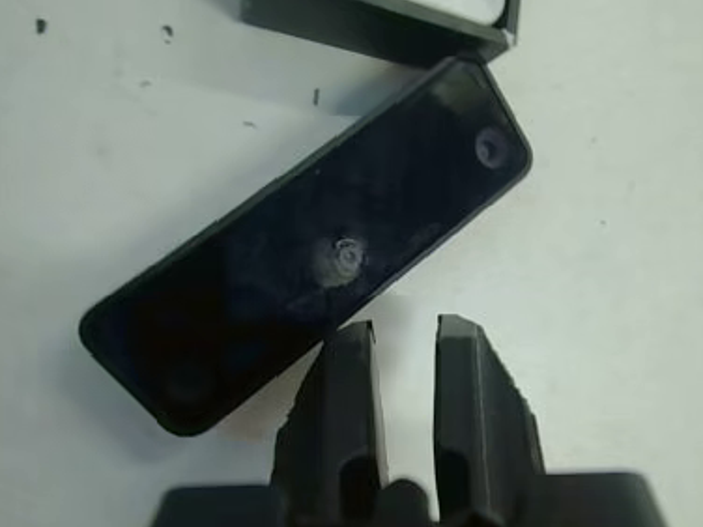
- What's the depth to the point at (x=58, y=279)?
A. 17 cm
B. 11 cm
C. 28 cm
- B
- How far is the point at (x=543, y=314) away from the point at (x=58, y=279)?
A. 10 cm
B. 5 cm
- A
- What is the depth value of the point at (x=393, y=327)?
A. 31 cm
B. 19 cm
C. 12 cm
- C
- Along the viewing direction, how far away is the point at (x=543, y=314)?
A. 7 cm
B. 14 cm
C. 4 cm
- B
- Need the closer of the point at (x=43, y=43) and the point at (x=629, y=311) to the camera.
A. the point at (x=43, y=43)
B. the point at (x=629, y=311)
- A
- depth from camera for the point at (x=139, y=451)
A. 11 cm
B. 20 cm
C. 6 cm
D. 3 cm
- A
